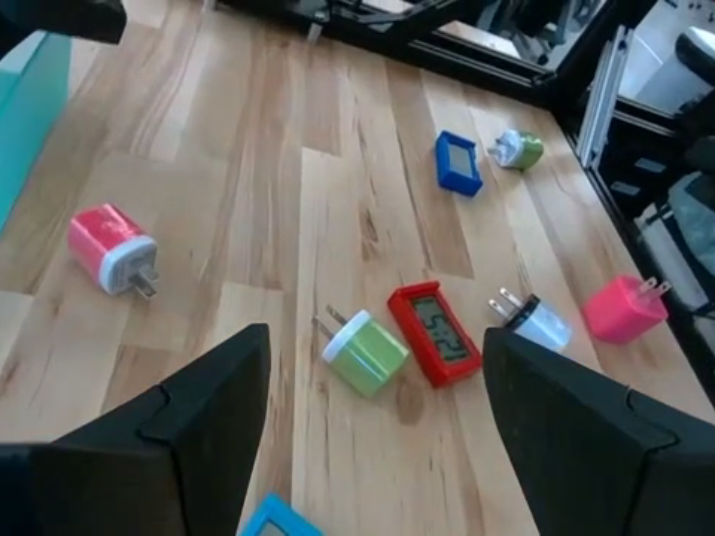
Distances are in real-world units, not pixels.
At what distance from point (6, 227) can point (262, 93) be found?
235 millimetres

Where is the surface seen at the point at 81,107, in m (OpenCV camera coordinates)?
(-0.192, -0.111, 0.323)

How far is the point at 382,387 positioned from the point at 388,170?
0.656 feet

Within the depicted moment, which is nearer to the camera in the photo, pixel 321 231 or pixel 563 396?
pixel 563 396

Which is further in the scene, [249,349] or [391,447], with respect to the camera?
[391,447]

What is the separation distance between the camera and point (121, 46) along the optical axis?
1.258 feet

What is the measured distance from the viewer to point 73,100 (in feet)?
1.07

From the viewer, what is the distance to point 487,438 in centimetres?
27.6

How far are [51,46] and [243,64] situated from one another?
190mm

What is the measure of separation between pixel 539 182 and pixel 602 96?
157 millimetres

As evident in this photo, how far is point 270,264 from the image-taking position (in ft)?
0.97

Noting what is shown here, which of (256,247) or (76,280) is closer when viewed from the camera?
(76,280)

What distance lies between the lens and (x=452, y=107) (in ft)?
1.71

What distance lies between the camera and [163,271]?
10.48 inches

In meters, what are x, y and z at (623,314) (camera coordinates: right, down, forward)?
(0.187, 0.033, 0.348)

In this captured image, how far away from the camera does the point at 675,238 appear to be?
2560 mm

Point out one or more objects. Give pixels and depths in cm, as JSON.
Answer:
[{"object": "green plug", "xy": [367, 353], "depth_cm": 24.7}]

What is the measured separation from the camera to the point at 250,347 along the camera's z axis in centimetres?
9.1
